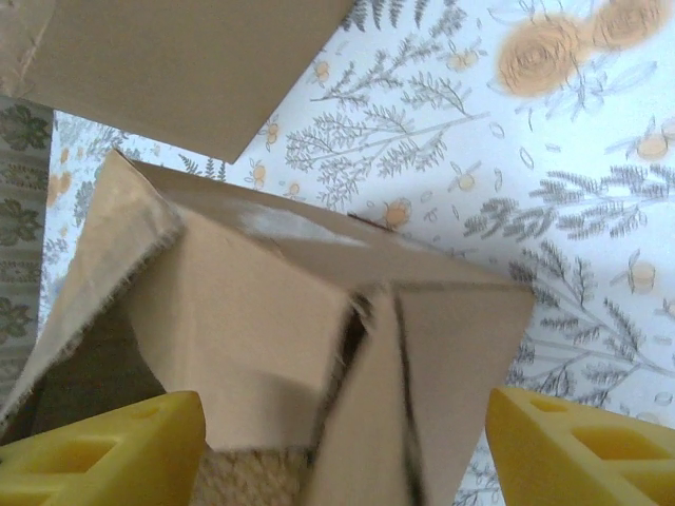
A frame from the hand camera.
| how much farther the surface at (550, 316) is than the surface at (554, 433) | 0.14 m |
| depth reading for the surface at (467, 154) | 0.25 m |
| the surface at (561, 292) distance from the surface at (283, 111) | 0.24 m |
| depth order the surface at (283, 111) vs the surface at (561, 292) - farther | the surface at (283, 111) |
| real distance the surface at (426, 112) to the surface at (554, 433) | 0.23 m |
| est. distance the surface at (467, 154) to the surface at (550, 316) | 0.10 m |
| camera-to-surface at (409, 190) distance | 0.26 m |
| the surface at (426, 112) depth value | 0.26 m |
